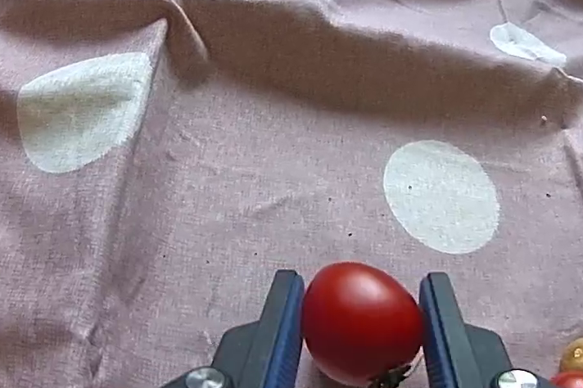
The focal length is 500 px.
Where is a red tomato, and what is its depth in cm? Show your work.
Position in the image: (360, 322)
Edges: (305, 292), (415, 361)
Apparent size = √((415 - 305)² + (361 - 292)²) = 130 px
True size ≈ 3.0 cm
Distance = focal length × true size / apparent size = 500 × 3.0 / 130 = 11.5 cm
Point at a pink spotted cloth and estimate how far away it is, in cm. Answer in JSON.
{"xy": [203, 118], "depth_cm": 23.9}
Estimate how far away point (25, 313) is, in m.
0.137
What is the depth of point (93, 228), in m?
0.156
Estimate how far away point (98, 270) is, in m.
0.148
